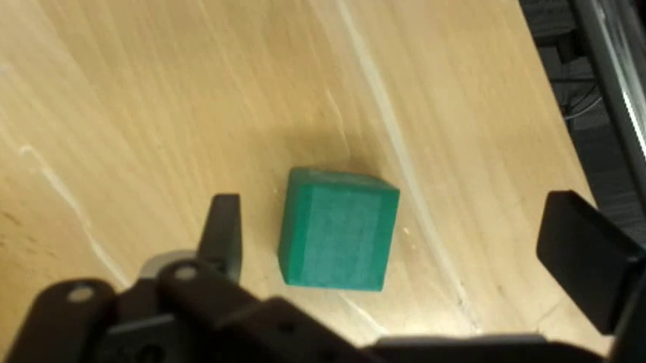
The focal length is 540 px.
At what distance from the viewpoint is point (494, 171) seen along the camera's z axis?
0.771 feet

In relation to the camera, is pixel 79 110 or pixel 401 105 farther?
pixel 401 105

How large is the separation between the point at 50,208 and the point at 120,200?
2.6cm

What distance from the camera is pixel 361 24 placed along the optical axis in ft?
0.698

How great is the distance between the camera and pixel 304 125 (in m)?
0.216

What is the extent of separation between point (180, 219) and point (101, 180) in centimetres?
3.3

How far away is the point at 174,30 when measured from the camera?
20.0 centimetres

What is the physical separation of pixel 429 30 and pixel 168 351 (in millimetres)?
160

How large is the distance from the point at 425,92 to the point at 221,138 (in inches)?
3.30

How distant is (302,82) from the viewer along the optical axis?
213mm

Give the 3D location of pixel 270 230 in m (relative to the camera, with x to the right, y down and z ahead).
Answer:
(-0.022, 0.020, 0.222)

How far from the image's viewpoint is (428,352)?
92 millimetres

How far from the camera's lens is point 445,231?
0.236 m

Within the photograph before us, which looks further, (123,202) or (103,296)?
(123,202)

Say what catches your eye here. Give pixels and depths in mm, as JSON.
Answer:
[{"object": "block", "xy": [341, 231], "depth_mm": 198}]

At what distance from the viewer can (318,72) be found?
0.700ft

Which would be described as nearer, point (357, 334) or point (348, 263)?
point (348, 263)

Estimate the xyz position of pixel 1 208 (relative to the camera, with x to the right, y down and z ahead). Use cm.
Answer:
(-12.1, 1.0, 20.1)
